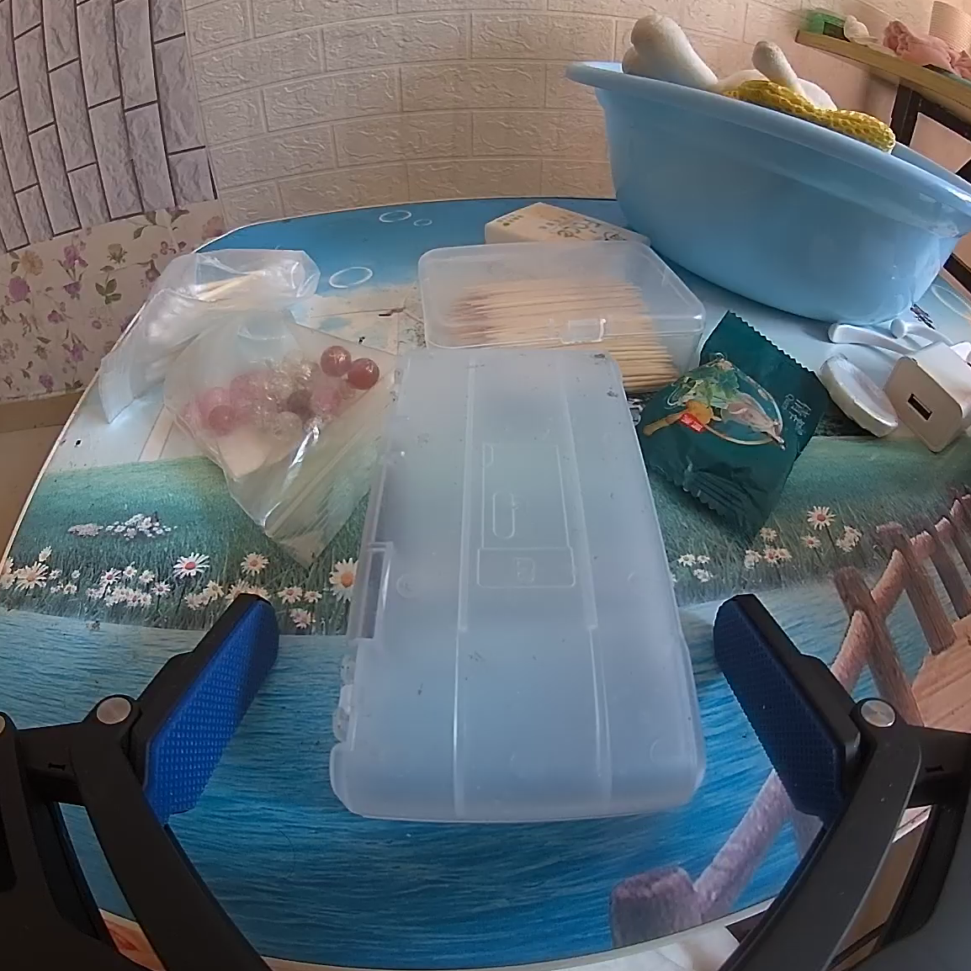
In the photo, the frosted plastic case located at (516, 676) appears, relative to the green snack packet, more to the left.
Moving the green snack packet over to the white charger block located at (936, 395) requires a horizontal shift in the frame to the right.
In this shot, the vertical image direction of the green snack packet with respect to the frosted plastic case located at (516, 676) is up.
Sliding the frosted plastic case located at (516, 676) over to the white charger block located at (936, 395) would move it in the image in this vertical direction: up.
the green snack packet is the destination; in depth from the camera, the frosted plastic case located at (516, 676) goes farther
